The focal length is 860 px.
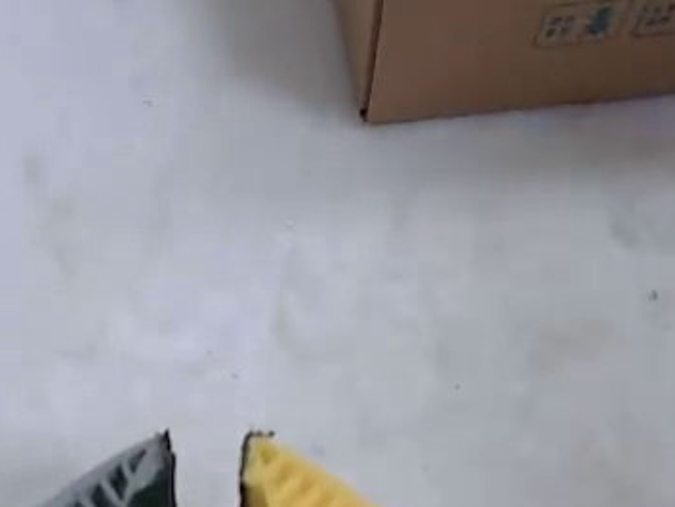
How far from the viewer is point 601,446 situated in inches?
6.98

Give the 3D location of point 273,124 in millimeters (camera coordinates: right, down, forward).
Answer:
(-15, -31, 208)

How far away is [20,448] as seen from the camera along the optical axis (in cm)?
16.6

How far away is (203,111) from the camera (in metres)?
0.208

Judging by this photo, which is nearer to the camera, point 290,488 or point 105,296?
point 290,488

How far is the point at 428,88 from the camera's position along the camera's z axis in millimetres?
211

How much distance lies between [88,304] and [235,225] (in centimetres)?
3.7

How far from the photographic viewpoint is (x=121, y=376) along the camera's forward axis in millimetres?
175

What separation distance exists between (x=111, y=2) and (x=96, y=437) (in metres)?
0.119

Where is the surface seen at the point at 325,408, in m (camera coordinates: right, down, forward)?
(-0.002, 0.032, 0.177)

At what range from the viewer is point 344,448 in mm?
173

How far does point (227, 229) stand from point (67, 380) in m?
0.049

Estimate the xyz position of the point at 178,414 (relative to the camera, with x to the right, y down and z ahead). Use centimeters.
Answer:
(-3.2, 3.3, 17.2)

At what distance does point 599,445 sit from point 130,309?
10.0 centimetres

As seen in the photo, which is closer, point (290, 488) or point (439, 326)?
point (290, 488)

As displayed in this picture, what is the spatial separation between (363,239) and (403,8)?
51mm

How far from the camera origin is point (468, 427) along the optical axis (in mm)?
178

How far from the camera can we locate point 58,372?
0.572 ft

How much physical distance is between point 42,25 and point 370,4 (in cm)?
8.7

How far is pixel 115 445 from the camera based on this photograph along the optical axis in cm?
16.8
